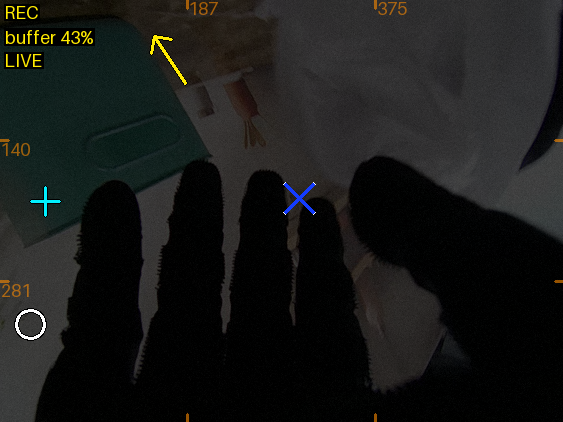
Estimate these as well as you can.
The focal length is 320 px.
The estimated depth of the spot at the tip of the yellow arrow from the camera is 34.0 cm.
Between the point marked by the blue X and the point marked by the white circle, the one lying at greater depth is the point marked by the blue X.
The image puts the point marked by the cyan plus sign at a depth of 21.5 cm.
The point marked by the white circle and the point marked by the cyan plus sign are 41.9 cm apart.
